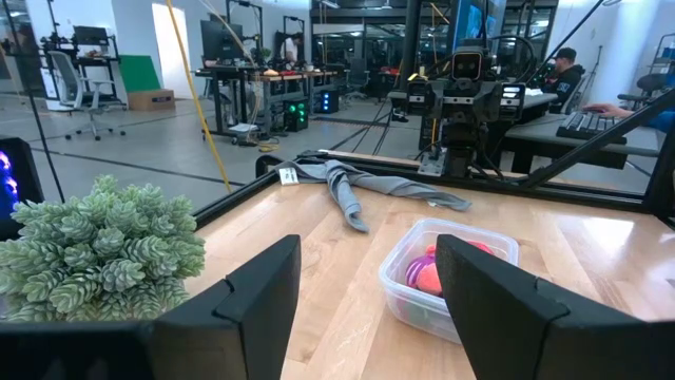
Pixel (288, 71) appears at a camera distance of 4.4 metres.
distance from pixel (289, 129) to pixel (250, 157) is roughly 1.0 metres
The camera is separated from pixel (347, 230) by 0.5 metres.
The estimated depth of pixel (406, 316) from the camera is 0.3 metres.
